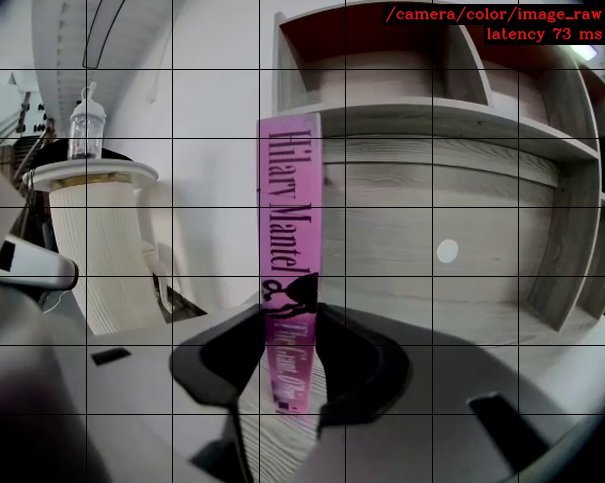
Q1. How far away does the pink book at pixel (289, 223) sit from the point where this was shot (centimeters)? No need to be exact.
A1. 8 cm.

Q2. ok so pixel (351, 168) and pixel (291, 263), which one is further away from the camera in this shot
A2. Pixel (351, 168).

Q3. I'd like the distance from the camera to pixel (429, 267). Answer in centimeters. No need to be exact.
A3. 30 cm.

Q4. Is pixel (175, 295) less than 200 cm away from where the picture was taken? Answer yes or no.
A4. Yes.

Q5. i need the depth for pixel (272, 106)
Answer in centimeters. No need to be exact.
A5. 20 cm.

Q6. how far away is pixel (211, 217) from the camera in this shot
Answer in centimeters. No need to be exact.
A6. 52 cm.

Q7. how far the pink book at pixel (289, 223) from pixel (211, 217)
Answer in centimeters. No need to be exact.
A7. 55 cm.

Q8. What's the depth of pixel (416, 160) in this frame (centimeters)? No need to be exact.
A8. 25 cm.

